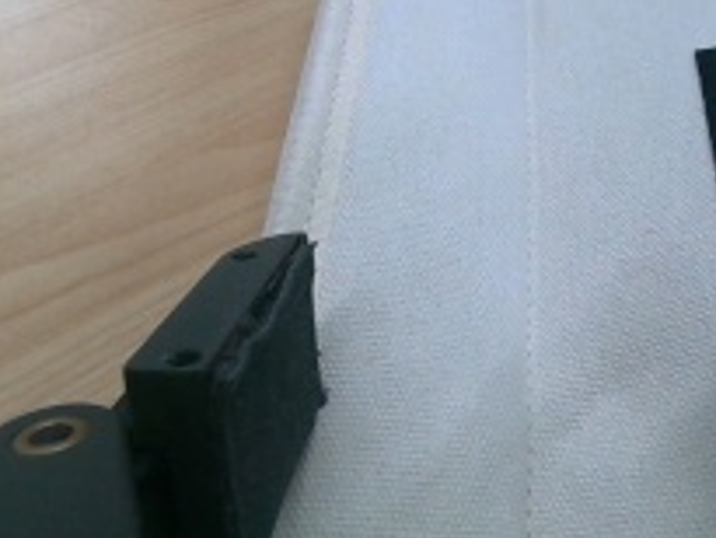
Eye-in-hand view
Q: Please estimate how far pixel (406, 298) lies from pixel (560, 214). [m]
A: ~0.037 m
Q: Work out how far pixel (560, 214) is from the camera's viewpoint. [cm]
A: ~13.9 cm
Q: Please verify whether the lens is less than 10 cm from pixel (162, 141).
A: no
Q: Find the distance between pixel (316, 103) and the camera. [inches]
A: ~7.1 in
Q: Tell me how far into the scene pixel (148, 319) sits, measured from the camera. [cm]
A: ~16.3 cm
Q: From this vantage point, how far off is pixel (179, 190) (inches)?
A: ~7.2 in
